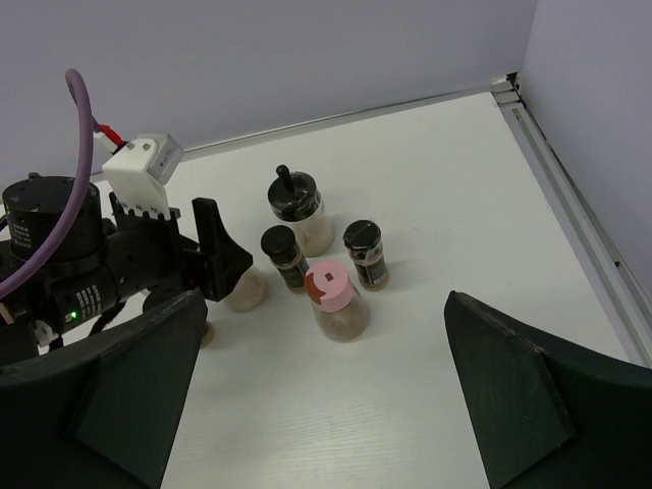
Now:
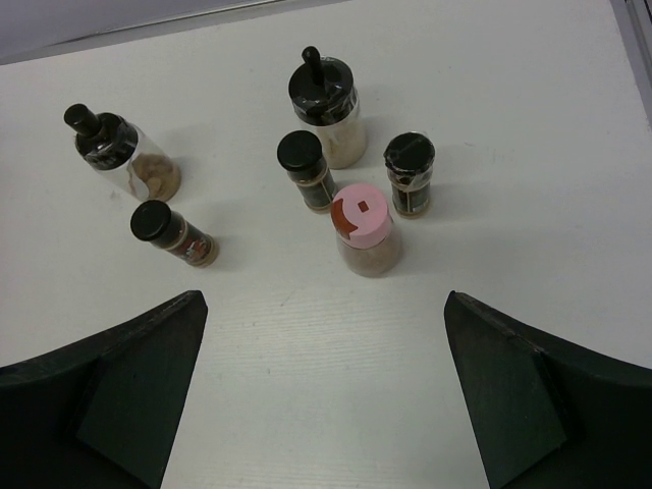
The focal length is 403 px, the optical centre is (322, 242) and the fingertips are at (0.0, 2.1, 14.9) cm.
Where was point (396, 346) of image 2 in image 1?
[372, 399]
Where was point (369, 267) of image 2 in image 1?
[342, 333]
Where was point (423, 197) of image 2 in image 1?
[380, 270]
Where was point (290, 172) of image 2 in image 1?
[271, 258]
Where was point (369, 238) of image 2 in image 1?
[336, 301]
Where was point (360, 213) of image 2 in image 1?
[327, 282]
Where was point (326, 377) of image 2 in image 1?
[313, 434]
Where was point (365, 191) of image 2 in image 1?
[330, 265]
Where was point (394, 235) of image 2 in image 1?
[361, 304]
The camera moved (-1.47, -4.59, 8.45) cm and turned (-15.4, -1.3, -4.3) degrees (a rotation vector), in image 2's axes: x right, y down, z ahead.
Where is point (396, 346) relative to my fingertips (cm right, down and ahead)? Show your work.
Same point in image 1: (372, 399)
Lens distortion: small
With the camera's turn undone = (372, 399) rotated by (15.4, 1.3, 4.3) degrees = (371, 287)
Shift in y = 287 − 346 = -59 px
Pixels from centre = 287 − 242 = 45 px
Depth = (focal length × move down − pixels from centre × move ahead) / shift = (403 × (-4.59) − 45 × 8.45) / (-59) = (-1849.77 − 380.25) / (-59) = -2230.02 / (-59) = 37.8 cm
Right of the camera = (x − centre x) × depth / focal length = (396 − 322) × 37.8 / 403 = 6.9 cm
Down from the camera = (y − centre y) × depth / focal length = (346 − 242) × 37.8 / 403 = 9.8 cm
From the fingertips = (right, down, depth) − fingertips = (6.9, 9.8, 37.8) − (0.0, 2.1, 14.9) = (6.9, 7.7, 22.9) cm
Between the fingers? no
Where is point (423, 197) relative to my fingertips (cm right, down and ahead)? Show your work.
Same point in image 1: (380, 270)
Lens distortion: small
With the camera's turn undone = (380, 270) rotated by (15.4, 1.3, 4.3) degrees = (392, 165)
Shift in y = 165 − 197 = -32 px
Pixels from centre = 165 − 242 = -77 px
Depth = (focal length × move down − pixels from centre × move ahead) / shift = (403 × (-4.59) − (-77) × 8.45) / (-32) = (-1849.77 − (-650.65)) / (-32) = -1199.12 / (-32) = 37.5 cm
Right of the camera = (x − centre x) × depth / focal length = (423 − 322) × 37.5 / 403 = 9.4 cm
Down from the camera = (y − centre y) × depth / focal length = (197 − 242) × 37.5 / 403 = -4.2 cm
From the fingertips = (right, down, depth) − fingertips = (9.4, -4.2, 37.5) − (0.0, 2.1, 14.9) = (9.4, -6.3, 22.6) cm
Between the fingers? no
